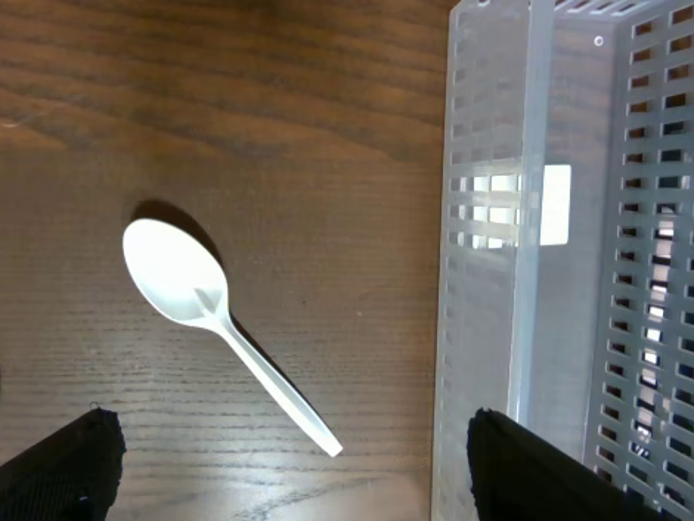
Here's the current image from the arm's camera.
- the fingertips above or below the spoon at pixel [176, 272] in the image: Below.
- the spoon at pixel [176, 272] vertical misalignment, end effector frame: Down by 1.3 inches.
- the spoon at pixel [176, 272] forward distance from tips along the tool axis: 5.5 inches.
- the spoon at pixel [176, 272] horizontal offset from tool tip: Left by 2.2 inches.
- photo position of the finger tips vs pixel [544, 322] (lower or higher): Lower.
